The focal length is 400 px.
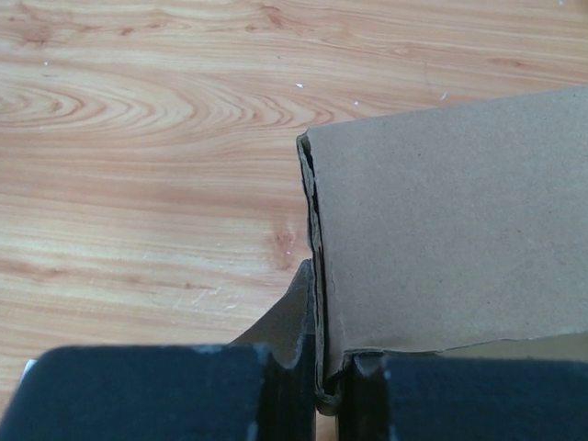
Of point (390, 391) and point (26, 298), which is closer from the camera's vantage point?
point (390, 391)

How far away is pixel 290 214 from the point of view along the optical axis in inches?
10.83

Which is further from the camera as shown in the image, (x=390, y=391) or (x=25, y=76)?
(x=25, y=76)

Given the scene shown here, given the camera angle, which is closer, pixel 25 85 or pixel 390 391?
pixel 390 391

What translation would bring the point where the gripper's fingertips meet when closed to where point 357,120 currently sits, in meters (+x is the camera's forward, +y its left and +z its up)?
(0.122, -0.031, 0.087)

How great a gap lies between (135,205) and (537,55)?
0.315 metres

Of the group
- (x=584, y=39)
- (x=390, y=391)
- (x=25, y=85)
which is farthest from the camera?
(x=25, y=85)

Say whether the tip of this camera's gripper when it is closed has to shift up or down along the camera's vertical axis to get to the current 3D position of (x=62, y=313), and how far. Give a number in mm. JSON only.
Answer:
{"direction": "down", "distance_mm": 43}

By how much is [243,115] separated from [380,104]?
0.100m

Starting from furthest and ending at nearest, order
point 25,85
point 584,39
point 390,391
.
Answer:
point 25,85 > point 584,39 > point 390,391

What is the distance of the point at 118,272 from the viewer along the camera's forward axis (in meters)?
0.279

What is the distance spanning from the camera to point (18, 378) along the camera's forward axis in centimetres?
27.0

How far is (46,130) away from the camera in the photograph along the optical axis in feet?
1.010

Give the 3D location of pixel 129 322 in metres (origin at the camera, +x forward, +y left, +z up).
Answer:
(0.270, 0.107, -0.067)

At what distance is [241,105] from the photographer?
11.69 inches

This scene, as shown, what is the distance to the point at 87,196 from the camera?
11.54 inches

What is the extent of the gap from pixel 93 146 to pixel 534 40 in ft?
1.109

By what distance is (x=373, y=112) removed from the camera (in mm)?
285

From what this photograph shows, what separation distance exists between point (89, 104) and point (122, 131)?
0.035 metres

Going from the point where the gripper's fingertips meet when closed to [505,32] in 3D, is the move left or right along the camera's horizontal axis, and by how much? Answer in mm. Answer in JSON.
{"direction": "right", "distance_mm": 149}

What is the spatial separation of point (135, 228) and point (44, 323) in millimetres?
84

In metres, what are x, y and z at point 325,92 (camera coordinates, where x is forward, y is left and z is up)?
(0.293, -0.024, 0.095)

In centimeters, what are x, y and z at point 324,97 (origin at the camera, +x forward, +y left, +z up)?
(29.2, -2.3, 9.0)

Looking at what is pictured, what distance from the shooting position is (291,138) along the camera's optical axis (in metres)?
0.288

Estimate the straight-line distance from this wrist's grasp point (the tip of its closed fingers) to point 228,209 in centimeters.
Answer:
14.6

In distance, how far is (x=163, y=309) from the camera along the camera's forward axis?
0.886ft

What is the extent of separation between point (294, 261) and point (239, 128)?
0.105m
